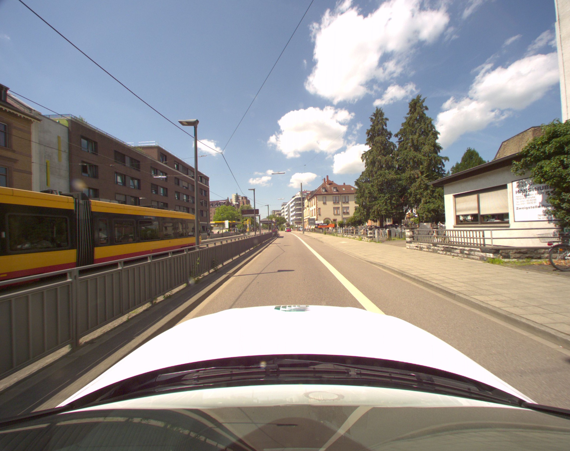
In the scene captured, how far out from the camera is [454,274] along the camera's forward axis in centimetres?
569

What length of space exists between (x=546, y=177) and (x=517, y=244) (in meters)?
2.69

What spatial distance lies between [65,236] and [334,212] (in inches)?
2436

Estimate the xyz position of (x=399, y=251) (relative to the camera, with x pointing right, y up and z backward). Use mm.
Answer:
(5566, -1364, -10731)

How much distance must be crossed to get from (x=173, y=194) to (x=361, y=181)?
3678cm

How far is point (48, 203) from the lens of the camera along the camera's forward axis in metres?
7.81

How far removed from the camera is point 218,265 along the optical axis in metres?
7.14

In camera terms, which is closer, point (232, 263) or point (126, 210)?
point (232, 263)

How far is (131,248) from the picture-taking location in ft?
38.5

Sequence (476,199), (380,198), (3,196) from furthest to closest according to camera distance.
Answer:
(380,198) > (476,199) > (3,196)

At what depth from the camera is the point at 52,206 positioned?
7935mm

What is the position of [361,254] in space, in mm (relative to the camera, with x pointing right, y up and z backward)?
(3739, -1542, -10994)

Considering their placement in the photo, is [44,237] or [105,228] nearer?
[44,237]

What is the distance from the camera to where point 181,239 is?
678 inches

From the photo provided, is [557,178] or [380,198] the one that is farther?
[380,198]

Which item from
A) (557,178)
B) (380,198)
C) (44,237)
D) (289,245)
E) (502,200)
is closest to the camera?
(557,178)

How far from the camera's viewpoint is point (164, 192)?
135ft

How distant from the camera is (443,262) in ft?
24.3

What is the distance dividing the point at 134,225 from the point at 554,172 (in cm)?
1750

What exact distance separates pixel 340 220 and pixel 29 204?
166ft

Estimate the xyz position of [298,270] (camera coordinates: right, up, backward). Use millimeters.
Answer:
(324, -1570, -7425)

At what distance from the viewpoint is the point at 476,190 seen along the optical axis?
9551 mm

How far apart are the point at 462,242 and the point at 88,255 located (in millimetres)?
15552
